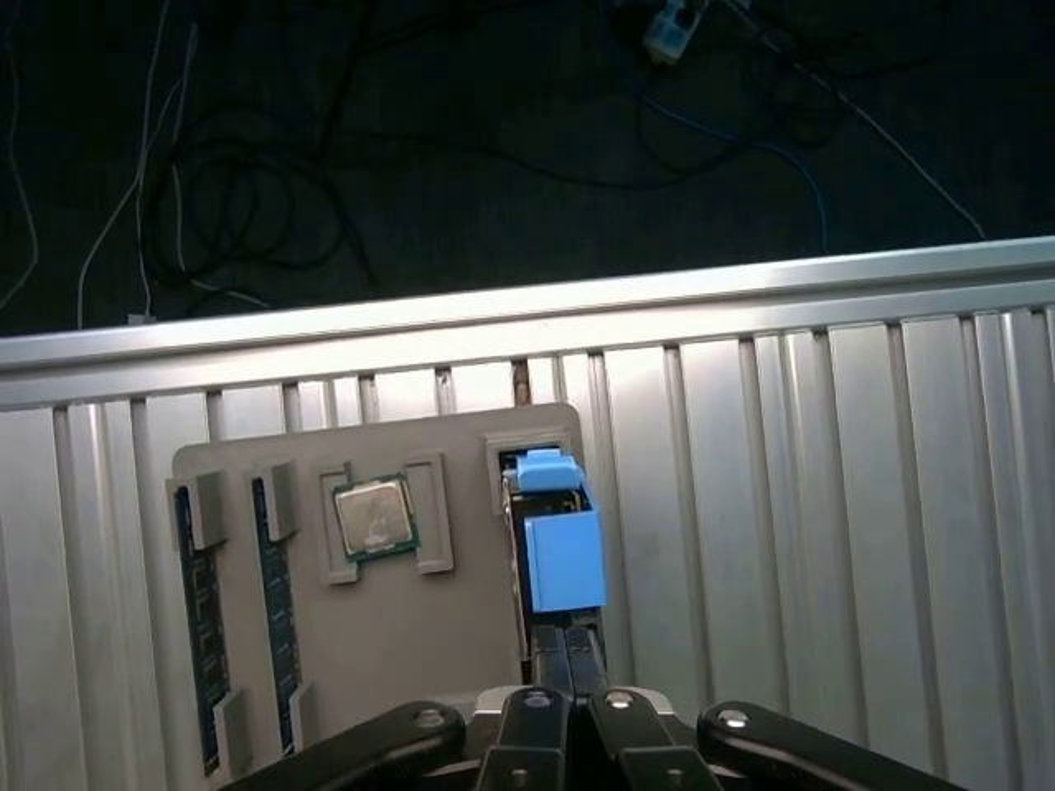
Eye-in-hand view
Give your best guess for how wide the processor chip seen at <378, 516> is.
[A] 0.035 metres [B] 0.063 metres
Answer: A
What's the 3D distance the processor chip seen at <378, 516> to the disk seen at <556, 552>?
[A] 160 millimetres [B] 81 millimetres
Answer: A
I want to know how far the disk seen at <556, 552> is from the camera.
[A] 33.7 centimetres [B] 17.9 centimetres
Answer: B
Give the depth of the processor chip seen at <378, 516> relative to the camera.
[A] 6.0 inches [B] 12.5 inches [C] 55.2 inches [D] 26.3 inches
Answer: B
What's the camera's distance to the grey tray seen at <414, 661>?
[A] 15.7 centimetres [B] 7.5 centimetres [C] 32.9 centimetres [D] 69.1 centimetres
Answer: C
